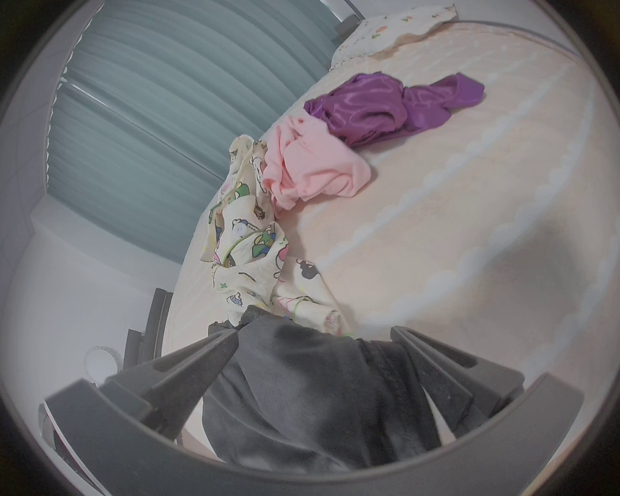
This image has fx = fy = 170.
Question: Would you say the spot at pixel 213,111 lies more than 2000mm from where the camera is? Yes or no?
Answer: no

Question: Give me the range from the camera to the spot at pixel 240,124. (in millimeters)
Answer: 1126mm

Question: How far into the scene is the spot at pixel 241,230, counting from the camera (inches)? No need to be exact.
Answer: 7in

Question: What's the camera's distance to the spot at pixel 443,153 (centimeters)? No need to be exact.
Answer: 12cm

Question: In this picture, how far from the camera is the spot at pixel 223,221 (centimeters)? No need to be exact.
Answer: 23cm

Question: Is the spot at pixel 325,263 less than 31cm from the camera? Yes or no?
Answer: yes

